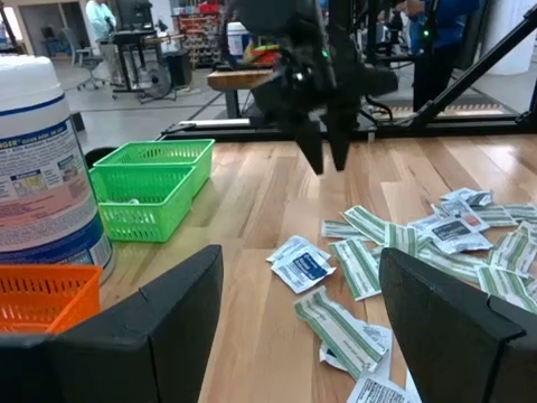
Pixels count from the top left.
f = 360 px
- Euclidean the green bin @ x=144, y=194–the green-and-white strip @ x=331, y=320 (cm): 34.5
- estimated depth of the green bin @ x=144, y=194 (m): 0.527
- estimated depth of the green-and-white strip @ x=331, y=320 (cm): 30.3
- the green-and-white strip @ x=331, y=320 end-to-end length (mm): 85
